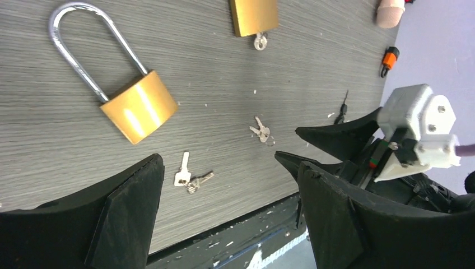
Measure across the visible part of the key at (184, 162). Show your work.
Real span ≈ 4.0 cm
Edge pixels: (181, 185), (186, 151)
Span in pixels = √((186 − 181)² + (185 − 151)²) = 34 px
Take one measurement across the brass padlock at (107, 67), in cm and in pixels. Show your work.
Real span ≈ 4.5 cm
Edge pixels: (88, 84), (130, 48)
Span in pixels = √((130 − 88)² + (84 − 48)²) = 55 px
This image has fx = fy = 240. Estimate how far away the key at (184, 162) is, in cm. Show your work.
Distance from the camera = focal length × real span ÷ span in pixels = 240 × 4.0 ÷ 34 = 28.2 cm
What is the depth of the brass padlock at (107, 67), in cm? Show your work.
Distance from the camera = focal length × real span ÷ span in pixels = 240 × 4.5 ÷ 55 = 19.6 cm
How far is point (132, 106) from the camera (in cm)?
20.7
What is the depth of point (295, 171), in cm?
29.8
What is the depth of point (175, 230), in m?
0.294
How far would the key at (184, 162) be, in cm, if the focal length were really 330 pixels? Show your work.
Distance from the camera = focal length × real span ÷ span in pixels = 330 × 4.0 ÷ 34 = 38.8 cm
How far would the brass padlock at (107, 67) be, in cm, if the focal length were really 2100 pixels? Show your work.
Distance from the camera = focal length × real span ÷ span in pixels = 2100 × 4.5 ÷ 55 = 171.8 cm
